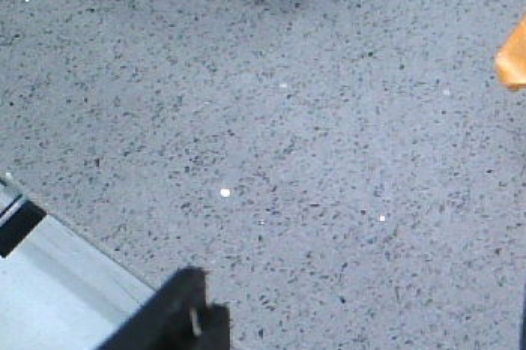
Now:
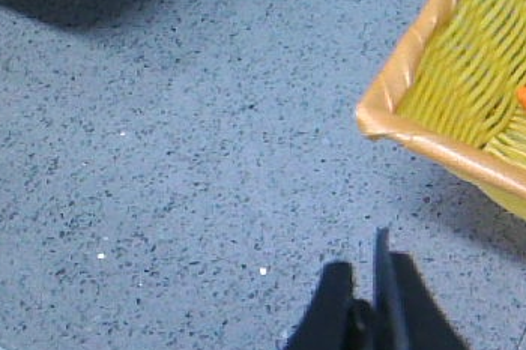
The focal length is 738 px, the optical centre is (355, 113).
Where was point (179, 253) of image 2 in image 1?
[300, 194]
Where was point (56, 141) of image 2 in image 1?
[180, 80]
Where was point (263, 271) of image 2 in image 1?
[383, 218]
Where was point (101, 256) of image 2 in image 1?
[224, 192]
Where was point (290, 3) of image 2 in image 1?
out of view
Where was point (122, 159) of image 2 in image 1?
[244, 100]
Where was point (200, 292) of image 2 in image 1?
[320, 234]
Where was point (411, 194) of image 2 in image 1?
out of view
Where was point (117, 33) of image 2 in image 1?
out of view
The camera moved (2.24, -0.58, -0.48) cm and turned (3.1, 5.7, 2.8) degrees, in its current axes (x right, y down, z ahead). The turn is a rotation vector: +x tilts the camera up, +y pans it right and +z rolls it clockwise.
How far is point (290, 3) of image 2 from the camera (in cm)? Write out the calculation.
In image 1: out of view, so can't triangulate
Estimated depth ≈ 41.8 cm
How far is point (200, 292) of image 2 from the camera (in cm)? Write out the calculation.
In image 1: (320, 234)
Lens distortion: small
Without the rotation = (320, 234) rotated by (-3.1, -5.7, -2.8) degrees = (252, 280)
Shift in x = 252 − 200 = 52 px
Pixels from centre = 252 − 355 = -103 px
Depth = (focal length × move right − pixels from centre × move ahead) ÷ shift = (738 × 2.24 − (-103) × (-0.48)) ÷ 52 = (1653.12 − 49.44) ÷ 52 = 1603.68 ÷ 52 = 30.8 cm
